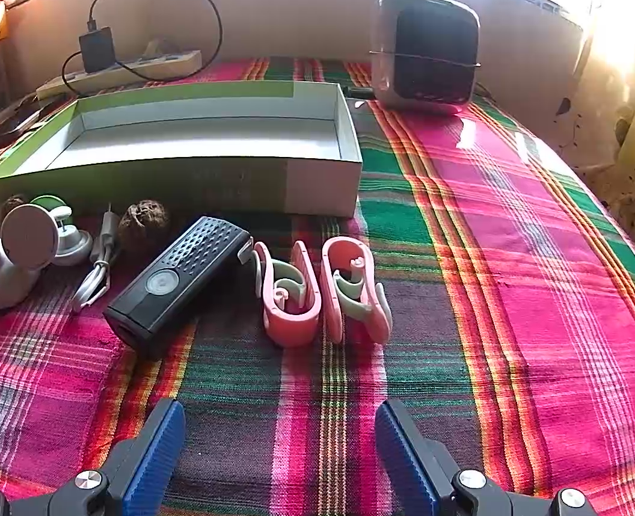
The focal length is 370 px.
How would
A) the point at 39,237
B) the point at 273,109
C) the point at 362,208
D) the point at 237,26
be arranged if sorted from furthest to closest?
1. the point at 237,26
2. the point at 273,109
3. the point at 362,208
4. the point at 39,237

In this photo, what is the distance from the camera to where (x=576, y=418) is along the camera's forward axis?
0.398 ft

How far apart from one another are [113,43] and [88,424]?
2.063 ft

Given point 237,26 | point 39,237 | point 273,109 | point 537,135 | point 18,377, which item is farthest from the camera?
point 537,135

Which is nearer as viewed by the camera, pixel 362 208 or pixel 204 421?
pixel 204 421

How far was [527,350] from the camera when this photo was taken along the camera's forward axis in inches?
5.78

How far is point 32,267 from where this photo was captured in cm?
14.2

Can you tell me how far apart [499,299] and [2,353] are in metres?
0.241

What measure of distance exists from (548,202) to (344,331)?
0.226 m

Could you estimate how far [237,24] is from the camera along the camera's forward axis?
1.640 feet

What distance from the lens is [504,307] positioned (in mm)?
167

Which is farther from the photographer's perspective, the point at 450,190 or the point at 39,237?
the point at 450,190

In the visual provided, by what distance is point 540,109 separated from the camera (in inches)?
23.29

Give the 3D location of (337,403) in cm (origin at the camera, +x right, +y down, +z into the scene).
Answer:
(0.8, 5.1, 12.3)

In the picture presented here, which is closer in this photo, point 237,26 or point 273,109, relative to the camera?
point 273,109

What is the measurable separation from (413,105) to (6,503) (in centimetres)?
41.5

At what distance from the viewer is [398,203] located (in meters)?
0.221

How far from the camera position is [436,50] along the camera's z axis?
0.316 m

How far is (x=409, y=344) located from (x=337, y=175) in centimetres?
9.1

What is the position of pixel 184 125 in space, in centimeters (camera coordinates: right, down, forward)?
(-11.0, -11.7, 28.9)

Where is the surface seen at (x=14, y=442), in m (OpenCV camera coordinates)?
(-0.114, 0.066, 0.091)

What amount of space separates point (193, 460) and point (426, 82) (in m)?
0.372

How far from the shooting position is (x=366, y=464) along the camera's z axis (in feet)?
0.350
